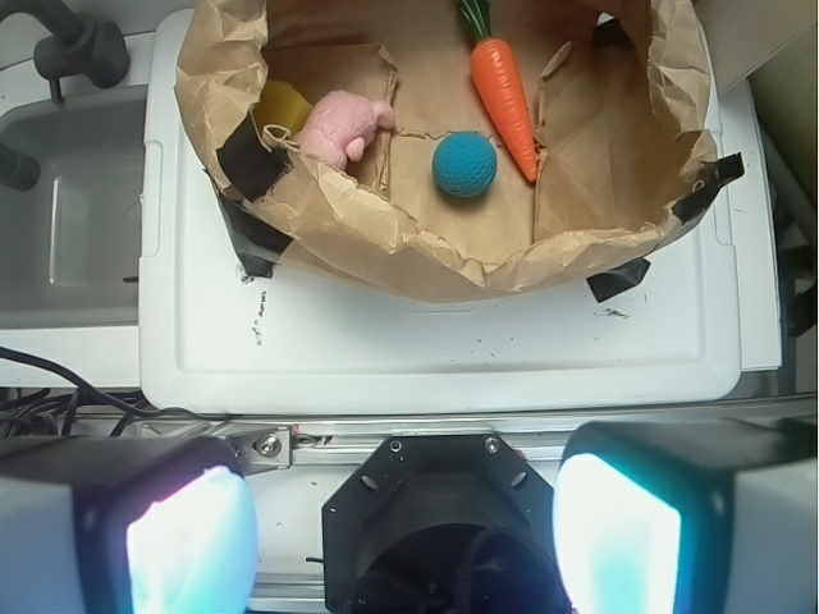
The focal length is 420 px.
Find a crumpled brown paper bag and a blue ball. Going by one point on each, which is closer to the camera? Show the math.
Crumpled brown paper bag: at (422, 256), depth ≈ 15.9 cm
Blue ball: at (462, 163), depth ≈ 26.0 cm
Depths: 15.9 < 26.0
Closer: crumpled brown paper bag
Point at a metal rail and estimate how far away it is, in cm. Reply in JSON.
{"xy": [536, 434], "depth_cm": 27.7}
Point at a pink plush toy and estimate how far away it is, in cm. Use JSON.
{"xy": [343, 123], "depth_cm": 25.1}
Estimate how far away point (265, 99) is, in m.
0.259
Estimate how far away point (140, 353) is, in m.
0.286
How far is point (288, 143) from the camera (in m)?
0.162
